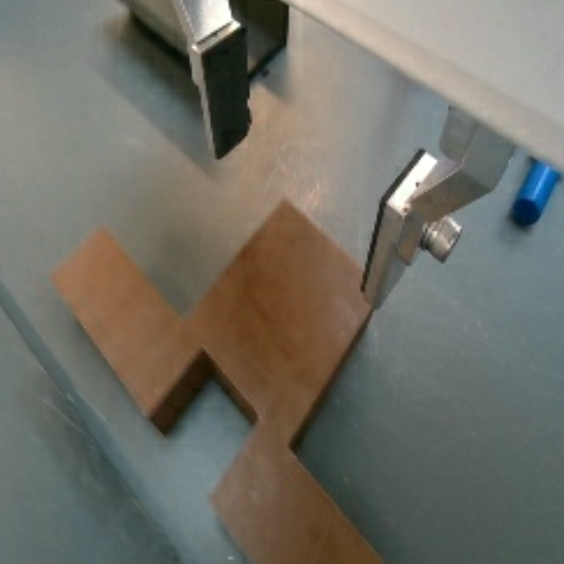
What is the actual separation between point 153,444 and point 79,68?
221 mm

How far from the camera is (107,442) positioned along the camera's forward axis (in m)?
0.168

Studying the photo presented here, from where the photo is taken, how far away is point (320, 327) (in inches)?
6.25

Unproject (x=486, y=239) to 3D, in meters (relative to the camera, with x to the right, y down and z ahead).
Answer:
(0.123, -0.019, 0.216)

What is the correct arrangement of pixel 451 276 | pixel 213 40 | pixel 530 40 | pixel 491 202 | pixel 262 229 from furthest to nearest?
pixel 491 202 > pixel 451 276 > pixel 262 229 > pixel 213 40 > pixel 530 40

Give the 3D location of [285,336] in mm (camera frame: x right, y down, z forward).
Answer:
(1, 18, 157)

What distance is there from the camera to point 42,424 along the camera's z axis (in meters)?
0.153

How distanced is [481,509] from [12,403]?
20.8 centimetres

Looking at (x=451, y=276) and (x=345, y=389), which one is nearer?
(x=345, y=389)

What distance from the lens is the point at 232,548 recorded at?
6.02 inches

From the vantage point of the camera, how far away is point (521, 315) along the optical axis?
0.198 metres

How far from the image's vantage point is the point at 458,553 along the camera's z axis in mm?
155

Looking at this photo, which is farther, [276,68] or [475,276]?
[276,68]

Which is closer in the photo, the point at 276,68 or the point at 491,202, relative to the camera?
the point at 491,202

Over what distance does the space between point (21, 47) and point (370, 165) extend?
27.2cm

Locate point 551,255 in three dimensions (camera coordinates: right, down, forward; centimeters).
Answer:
(15.9, -1.2, 21.3)

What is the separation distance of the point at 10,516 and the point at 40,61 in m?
0.249

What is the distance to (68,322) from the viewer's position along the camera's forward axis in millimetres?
189

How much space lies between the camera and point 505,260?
0.692 feet

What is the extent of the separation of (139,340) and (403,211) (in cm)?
11.3

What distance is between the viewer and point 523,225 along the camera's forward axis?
0.221 m

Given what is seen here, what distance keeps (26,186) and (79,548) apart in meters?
0.173

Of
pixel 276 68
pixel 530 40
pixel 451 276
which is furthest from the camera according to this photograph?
pixel 276 68
